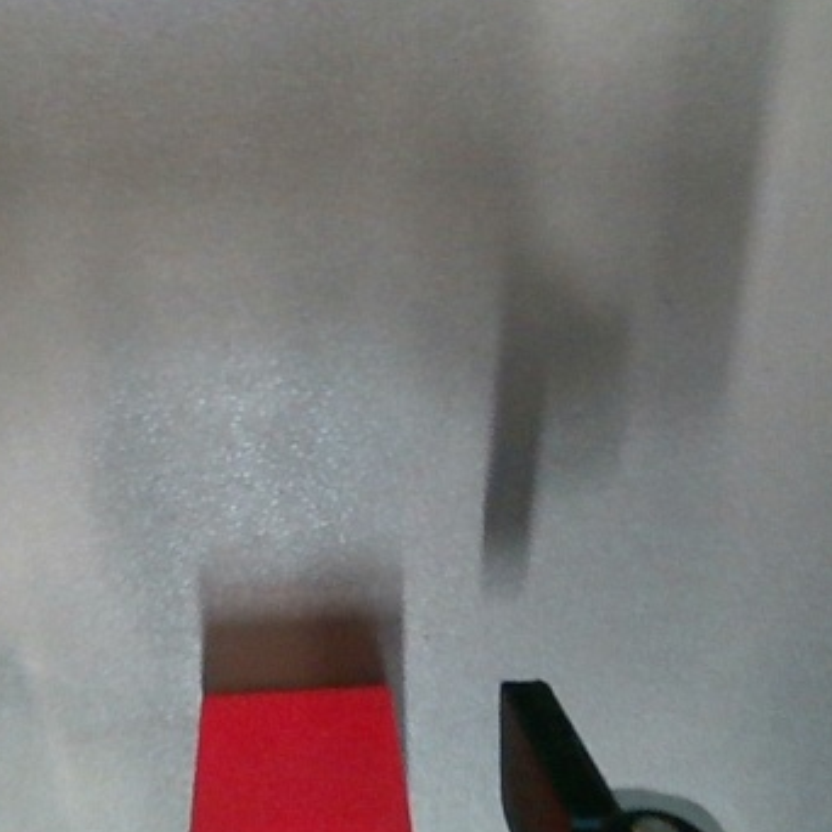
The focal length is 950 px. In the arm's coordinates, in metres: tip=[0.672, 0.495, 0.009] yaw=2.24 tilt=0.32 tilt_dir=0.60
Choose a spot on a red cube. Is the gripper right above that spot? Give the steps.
Red cube: pixel (300, 791)
Spot straight below the gripper: (223, 699)
Gap right in the picture ≈ 0.013 m
Gap up in the picture ≈ -0.004 m
Picture right, in the arm's axes = (cos(yaw), sin(yaw)) = (cos(2.24), sin(2.24)) = (-0.620, 0.784)
Picture up, in the arm's axes = (-sin(yaw), cos(yaw)) = (-0.784, -0.620)
Move = gap right · picture right + gap up · picture up = 0.013 · (-0.620, 0.784) + (-0.004) · (-0.784, -0.620) = (-0.005, 0.013) m
Goal = tip + move = (0.672, 0.495) + (-0.005, 0.013) = (0.667, 0.508) m
Distance to move = √((-0.005)² + 0.013²) = 0.014 m
Lined up (within 0.02 m)? 0.014 < 0.02, so yes
